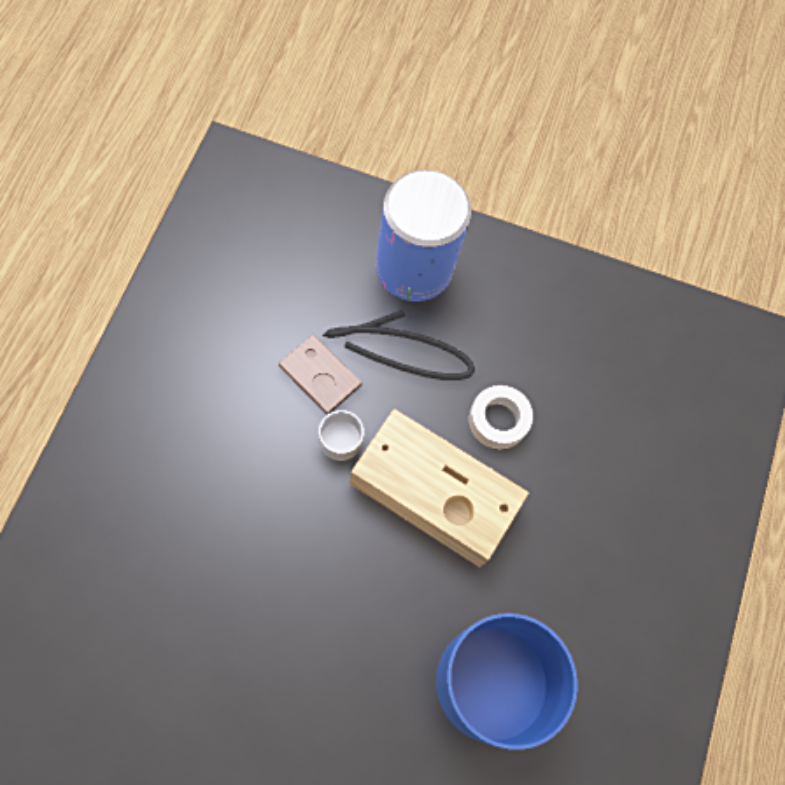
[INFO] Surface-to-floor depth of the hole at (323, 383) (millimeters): 3mm
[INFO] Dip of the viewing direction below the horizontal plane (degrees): 69°
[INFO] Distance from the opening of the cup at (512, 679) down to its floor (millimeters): 75mm
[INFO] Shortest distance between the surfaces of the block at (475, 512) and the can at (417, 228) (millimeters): 121mm
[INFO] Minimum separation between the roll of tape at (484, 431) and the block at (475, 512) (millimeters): 30mm
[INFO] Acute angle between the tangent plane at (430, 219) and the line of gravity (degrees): 90°
